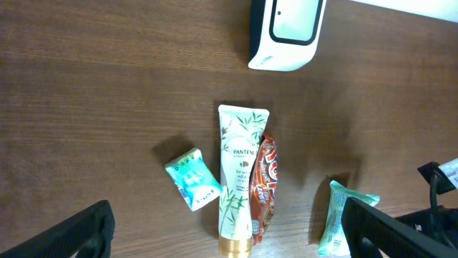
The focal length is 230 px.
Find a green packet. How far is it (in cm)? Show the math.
Pixel: (199, 187)
Edges: (180, 156), (208, 202)
Size in the image = √((208 − 180)² + (202 − 156)²) = 54 px
Physical size ≈ 7.4 cm
Distance = focal length × physical size ÷ size in the image = 230 × 7.4 ÷ 54 = 31.5 cm
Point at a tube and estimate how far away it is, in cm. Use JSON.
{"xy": [242, 120], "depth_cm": 34.0}
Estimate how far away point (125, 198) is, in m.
0.316
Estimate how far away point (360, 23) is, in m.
0.438
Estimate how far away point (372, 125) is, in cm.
45.2
